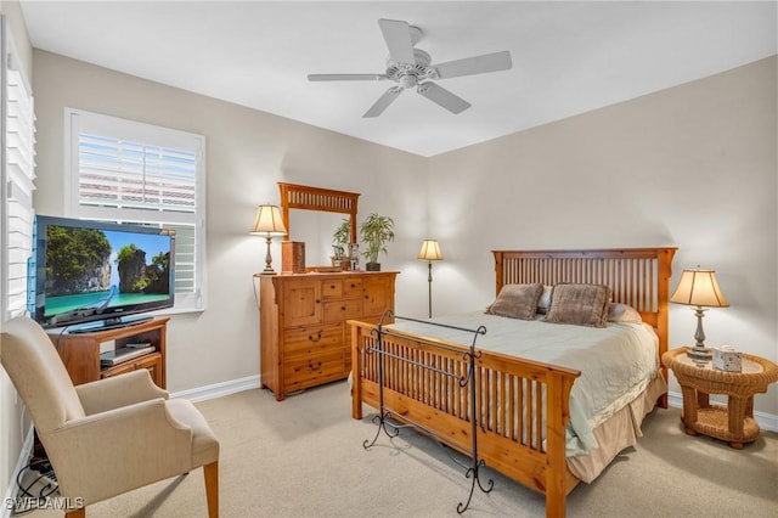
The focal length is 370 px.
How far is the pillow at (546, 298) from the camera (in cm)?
359.8
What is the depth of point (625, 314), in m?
3.193
